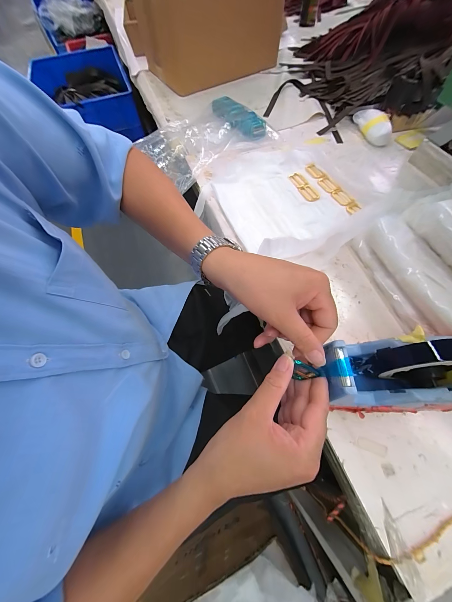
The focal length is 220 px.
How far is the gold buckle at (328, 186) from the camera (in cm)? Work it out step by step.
Opposite edges: (323, 176), (340, 191)
Real size ≈ 4.8 cm
Size in pixels = sqrt((340 - 323)^2 + (191 - 176)^2) = 23 px
Depth = focal length * real size / size in pixels = 220 * 4.8 / 23 = 45.9 cm
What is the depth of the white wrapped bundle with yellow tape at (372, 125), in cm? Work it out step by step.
Opposite edges: (353, 123), (391, 123)
Real size ≈ 9.3 cm
Size in pixels = 391 - 353 = 38 px
Depth = focal length * real size / size in pixels = 220 * 9.3 / 38 = 53.8 cm
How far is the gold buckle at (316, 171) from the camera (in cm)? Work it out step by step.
Opposite edges: (308, 165), (321, 178)
Real size ≈ 4.2 cm
Size in pixels = sqrt((321 - 308)^2 + (178 - 165)^2) = 18 px
Depth = focal length * real size / size in pixels = 220 * 4.2 / 18 = 51.3 cm
